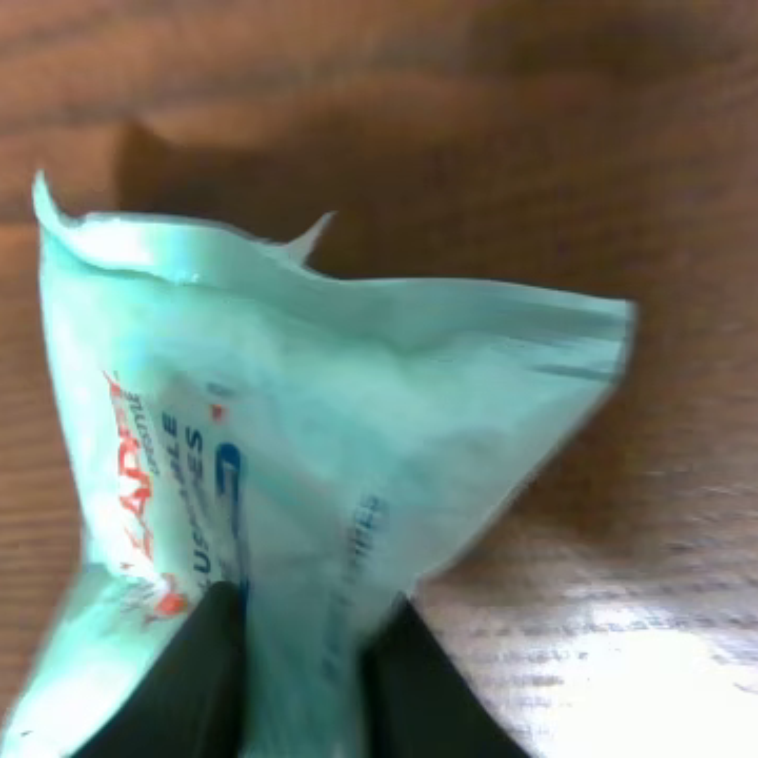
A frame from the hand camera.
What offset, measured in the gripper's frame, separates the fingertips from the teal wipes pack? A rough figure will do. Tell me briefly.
Approximately 0 centimeters right, 2 centimeters up and 2 centimeters forward.

